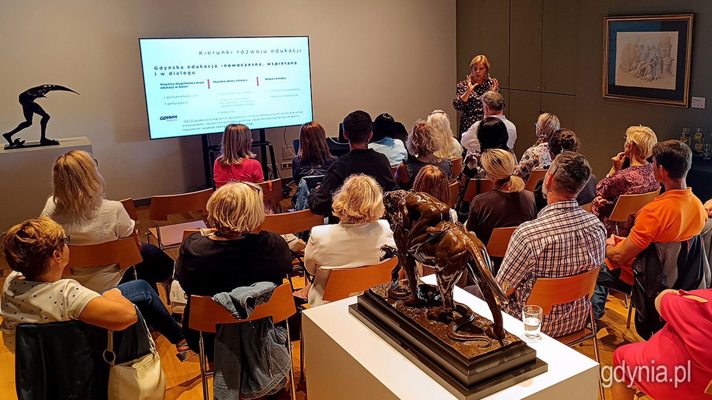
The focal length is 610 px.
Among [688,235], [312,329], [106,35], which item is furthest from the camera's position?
[106,35]

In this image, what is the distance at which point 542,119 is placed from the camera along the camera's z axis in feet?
16.2

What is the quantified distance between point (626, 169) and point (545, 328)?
1.75m

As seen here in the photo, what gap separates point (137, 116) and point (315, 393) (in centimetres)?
560

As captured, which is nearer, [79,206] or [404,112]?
[79,206]

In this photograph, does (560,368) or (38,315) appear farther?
(38,315)

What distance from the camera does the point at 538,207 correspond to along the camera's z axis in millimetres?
4277

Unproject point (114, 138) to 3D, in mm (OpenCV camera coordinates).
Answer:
(-2811, -719, 7074)

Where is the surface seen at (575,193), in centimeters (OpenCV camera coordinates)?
(98, -3, 272)

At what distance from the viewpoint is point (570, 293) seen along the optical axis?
265cm

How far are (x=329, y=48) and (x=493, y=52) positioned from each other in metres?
2.21

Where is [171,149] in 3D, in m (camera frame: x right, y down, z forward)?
(-2.26, -0.62, 7.43)

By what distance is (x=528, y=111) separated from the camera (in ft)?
25.3

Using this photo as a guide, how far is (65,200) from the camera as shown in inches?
135

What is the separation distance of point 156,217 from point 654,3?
503 cm

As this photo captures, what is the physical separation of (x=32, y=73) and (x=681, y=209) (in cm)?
634

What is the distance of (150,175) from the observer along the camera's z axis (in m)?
7.39

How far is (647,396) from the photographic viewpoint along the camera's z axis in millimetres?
3039

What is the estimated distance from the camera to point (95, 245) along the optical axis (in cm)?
338

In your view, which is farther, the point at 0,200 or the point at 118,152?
the point at 118,152

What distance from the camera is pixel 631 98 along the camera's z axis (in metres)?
6.23

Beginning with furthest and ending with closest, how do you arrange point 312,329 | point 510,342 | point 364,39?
point 364,39, point 312,329, point 510,342

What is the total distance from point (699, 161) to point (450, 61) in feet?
14.2
